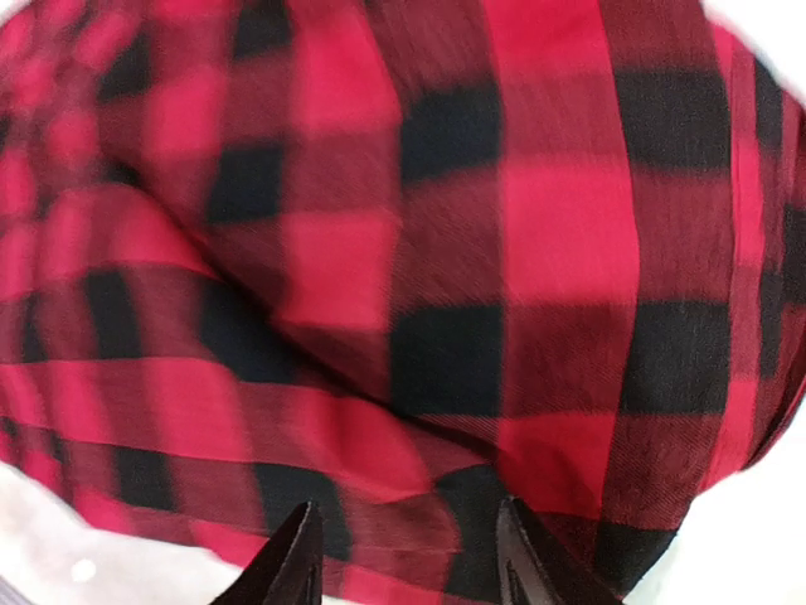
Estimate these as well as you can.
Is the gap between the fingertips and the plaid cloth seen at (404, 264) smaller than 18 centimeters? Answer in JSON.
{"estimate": true}

